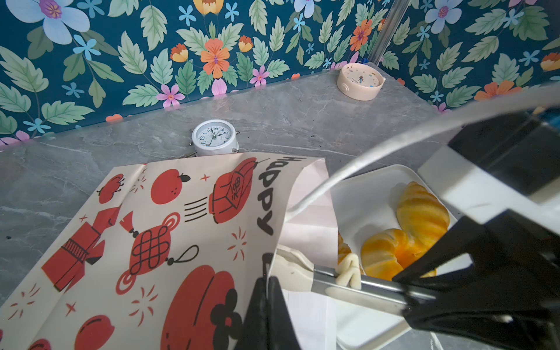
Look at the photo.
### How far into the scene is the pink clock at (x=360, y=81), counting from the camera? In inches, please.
22.2in

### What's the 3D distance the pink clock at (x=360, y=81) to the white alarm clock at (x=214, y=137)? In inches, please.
18.0in

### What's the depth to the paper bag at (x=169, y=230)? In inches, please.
7.4in

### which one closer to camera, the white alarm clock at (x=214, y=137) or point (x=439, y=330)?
Point (x=439, y=330)

